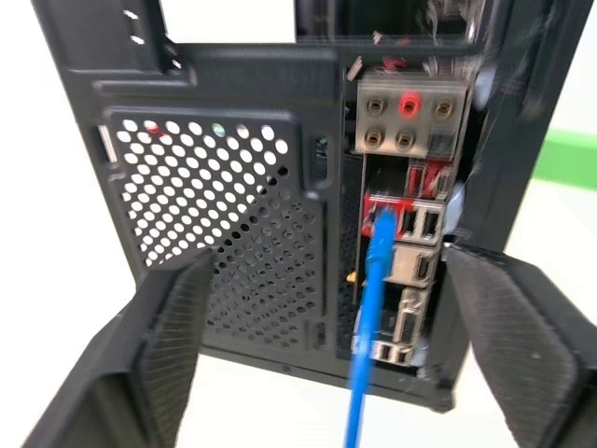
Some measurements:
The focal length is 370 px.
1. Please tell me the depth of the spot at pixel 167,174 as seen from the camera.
The estimated depth of the spot at pixel 167,174 from the camera is 0.167 metres.
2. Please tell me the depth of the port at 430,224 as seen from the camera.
The estimated depth of the port at 430,224 from the camera is 0.150 metres.
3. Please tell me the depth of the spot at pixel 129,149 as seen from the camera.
The estimated depth of the spot at pixel 129,149 from the camera is 0.163 metres.
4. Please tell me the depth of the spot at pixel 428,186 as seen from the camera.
The estimated depth of the spot at pixel 428,186 from the camera is 0.143 metres.
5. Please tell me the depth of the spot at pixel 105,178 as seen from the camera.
The estimated depth of the spot at pixel 105,178 from the camera is 0.175 metres.
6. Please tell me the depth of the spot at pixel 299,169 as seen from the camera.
The estimated depth of the spot at pixel 299,169 from the camera is 0.150 metres.
